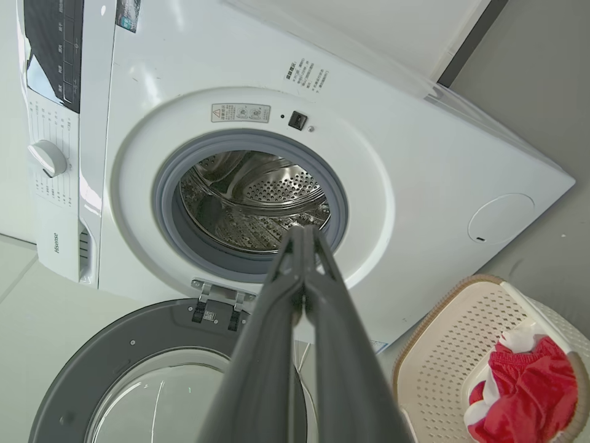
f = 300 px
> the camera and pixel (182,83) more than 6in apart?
yep
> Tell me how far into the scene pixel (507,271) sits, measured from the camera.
I'd say 58.2cm.
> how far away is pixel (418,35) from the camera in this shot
Looks like 86.4cm.
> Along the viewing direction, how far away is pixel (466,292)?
The depth is 49.7cm.
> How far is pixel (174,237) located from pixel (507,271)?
roughly 65.0cm
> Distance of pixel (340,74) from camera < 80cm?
yep
